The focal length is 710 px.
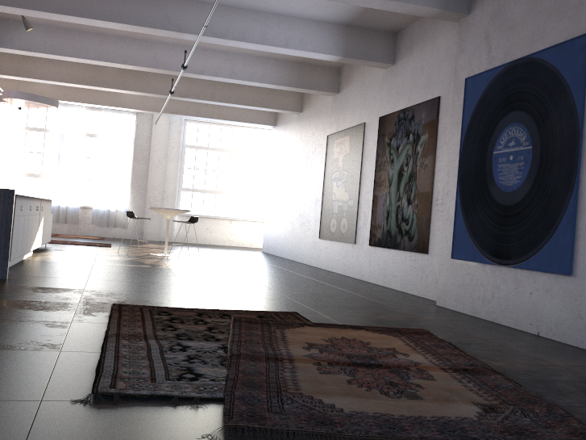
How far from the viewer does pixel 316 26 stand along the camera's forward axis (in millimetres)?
10888

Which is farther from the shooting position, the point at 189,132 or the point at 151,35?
the point at 189,132

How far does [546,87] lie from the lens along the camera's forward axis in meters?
6.66

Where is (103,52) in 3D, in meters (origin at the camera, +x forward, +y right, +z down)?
(12.96, -3.41, -3.02)

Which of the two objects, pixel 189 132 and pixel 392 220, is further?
pixel 189 132

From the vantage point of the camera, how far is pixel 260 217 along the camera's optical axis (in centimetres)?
2263

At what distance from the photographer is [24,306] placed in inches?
229

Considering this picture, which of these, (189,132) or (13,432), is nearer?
(13,432)

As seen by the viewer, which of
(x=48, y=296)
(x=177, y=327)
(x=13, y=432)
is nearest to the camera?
(x=13, y=432)

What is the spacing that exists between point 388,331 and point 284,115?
13.3 metres

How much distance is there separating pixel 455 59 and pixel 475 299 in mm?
3271

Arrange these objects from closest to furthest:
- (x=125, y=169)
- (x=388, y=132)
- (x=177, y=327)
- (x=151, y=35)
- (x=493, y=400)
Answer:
1. (x=493, y=400)
2. (x=177, y=327)
3. (x=388, y=132)
4. (x=151, y=35)
5. (x=125, y=169)

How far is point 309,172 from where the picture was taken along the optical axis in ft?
51.5

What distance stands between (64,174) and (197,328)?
662 inches

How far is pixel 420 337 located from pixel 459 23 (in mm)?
4592

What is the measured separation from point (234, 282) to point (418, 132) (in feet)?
10.9

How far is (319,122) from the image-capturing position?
15253 mm

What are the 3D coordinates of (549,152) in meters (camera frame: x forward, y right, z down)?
(6.53, 2.37, -0.63)

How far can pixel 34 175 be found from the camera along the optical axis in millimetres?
20845

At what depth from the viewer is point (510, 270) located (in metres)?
7.03

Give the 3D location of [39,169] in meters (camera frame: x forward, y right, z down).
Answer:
(20.88, -7.32, -1.45)

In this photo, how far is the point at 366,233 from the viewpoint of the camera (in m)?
11.8

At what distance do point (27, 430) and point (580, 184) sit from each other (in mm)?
4956
